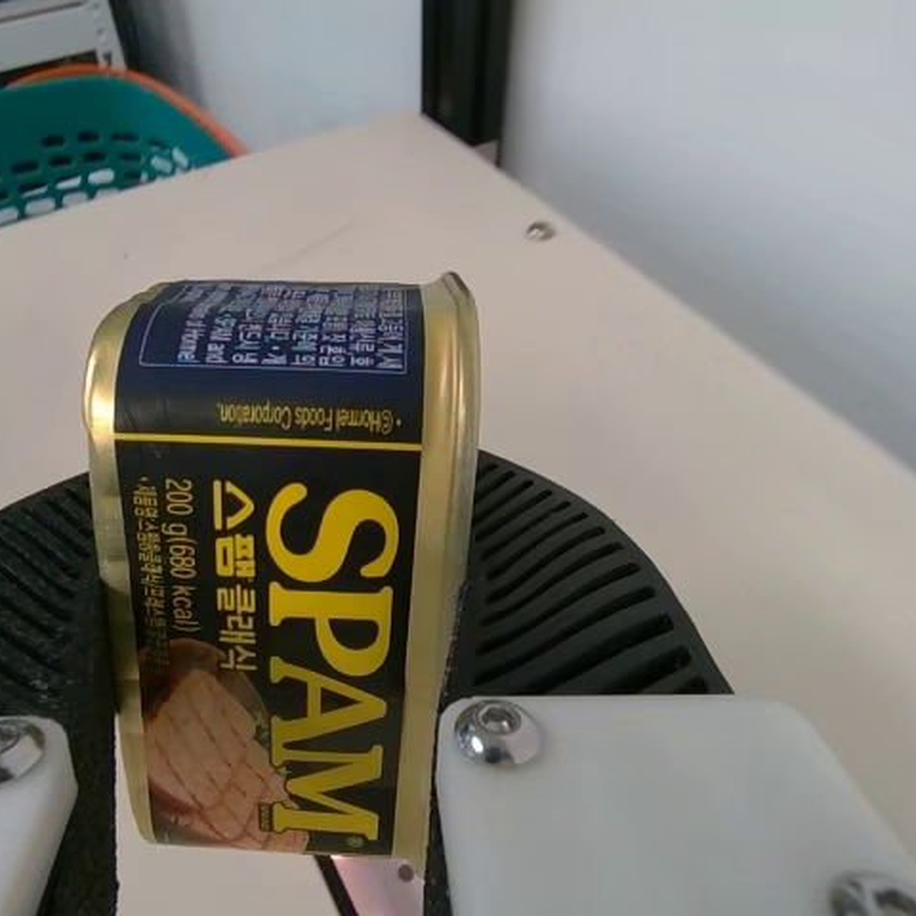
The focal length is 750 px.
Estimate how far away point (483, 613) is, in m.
0.09
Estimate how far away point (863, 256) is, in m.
0.31
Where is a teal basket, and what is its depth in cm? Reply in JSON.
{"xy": [37, 144], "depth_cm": 66.5}
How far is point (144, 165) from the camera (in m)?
0.71
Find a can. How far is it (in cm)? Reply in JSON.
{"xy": [283, 428], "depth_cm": 8.5}
